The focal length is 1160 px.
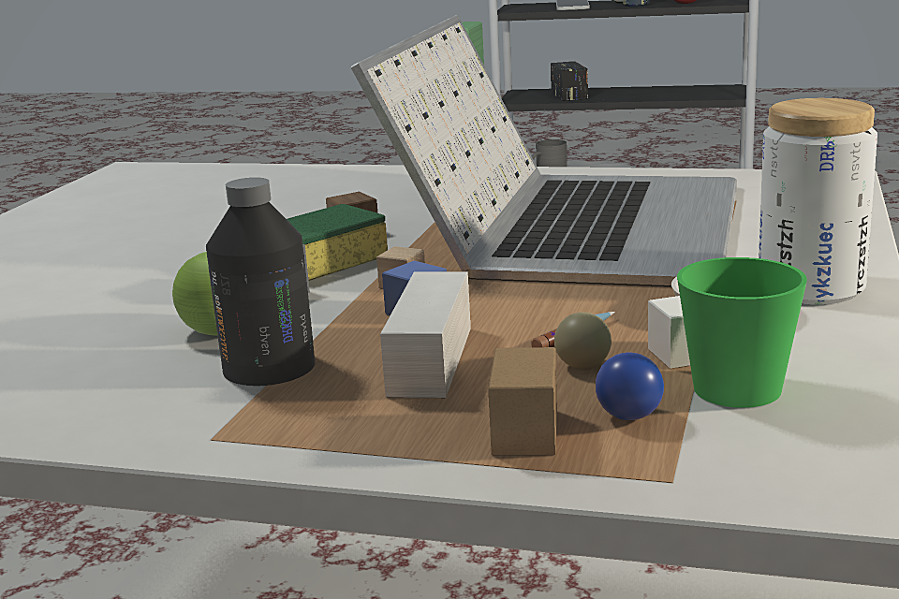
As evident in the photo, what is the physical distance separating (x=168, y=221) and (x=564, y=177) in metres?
0.43

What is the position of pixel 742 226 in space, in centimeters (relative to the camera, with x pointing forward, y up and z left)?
(110.6, 7.0, -28.0)

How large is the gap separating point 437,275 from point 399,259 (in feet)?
0.35

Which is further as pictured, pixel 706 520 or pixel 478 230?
pixel 478 230

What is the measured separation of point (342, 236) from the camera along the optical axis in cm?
103.6

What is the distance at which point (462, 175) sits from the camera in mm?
1066

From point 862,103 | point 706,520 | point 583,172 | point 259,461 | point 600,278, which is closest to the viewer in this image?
point 706,520

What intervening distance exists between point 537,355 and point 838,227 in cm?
29.7

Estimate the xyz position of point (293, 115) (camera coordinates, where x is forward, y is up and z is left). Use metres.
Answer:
(5.197, 0.828, 0.701)

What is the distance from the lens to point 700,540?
2.030 feet

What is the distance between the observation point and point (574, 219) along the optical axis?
1.11 metres

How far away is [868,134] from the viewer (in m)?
0.86

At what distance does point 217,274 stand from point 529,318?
0.25 meters

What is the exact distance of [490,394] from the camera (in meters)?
0.68

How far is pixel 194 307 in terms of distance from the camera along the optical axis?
878mm

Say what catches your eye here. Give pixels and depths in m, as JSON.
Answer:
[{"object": "sponge", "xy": [340, 238], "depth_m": 1.035}, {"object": "ball", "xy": [582, 340], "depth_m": 0.787}]

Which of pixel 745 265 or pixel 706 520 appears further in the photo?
pixel 745 265

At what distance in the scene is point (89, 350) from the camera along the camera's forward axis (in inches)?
35.31
